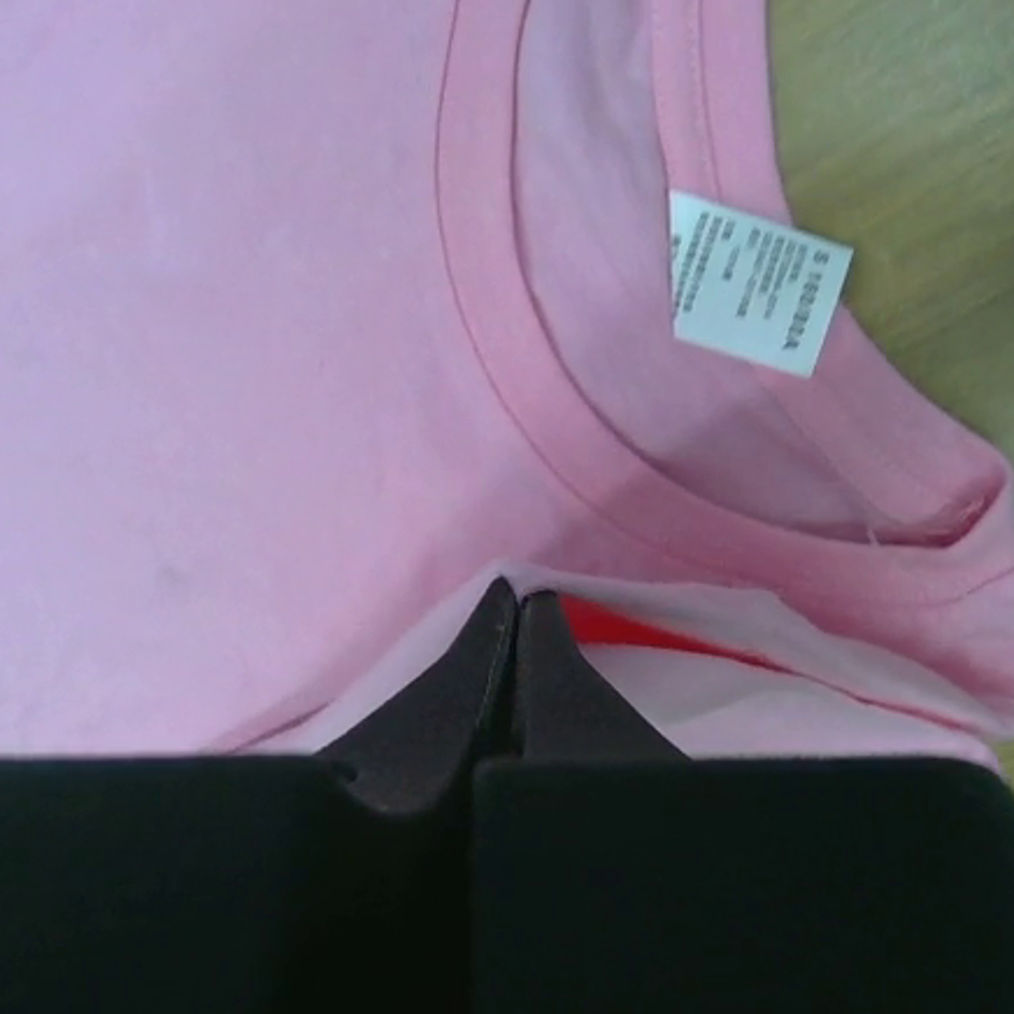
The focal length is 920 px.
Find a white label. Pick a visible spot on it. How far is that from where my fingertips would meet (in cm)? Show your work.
Where the fingertips would meet: at (520, 602), depth: about 14.9 cm
White label: at (754, 284), depth: about 20.9 cm
Forward = object depth - fingertip depth = 20.9 - 14.9 = 6.0 cm
Right of the fingertips: about 5.1 cm
Down from the fingertips: about -6.5 cm
Total distance = sqrt(forward^2 + right^2 + down^2) = sqrt(6.0^2 + 5.1^2 + (-6.5)^2) = 10.2 cm
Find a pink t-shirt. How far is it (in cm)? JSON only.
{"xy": [238, 245], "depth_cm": 24.5}
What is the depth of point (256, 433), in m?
0.261
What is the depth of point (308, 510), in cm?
26.4
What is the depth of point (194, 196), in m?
0.244
